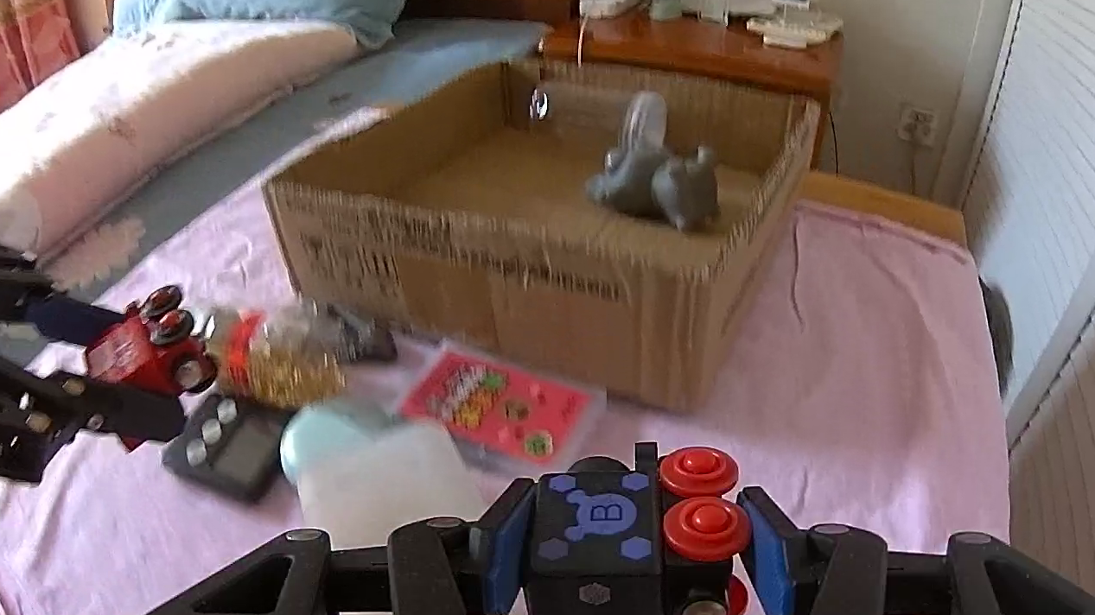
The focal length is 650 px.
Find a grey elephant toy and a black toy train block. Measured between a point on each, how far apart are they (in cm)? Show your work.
Grey elephant toy: at (644, 182), depth: about 36.7 cm
Black toy train block: at (629, 553), depth: about 11.6 cm
Difference in the image plane: about 13.5 cm
Depth difference = 36.7 - 11.6 = 25.1 cm
Distance = sqrt(difference in the image plane^2 + depth difference^2) = sqrt(13.5^2 + 25.1^2) = 28.5 cm
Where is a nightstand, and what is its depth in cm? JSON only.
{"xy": [687, 46], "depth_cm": 94.4}
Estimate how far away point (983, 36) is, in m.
1.05
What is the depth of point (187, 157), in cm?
68.4
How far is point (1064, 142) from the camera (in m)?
0.71
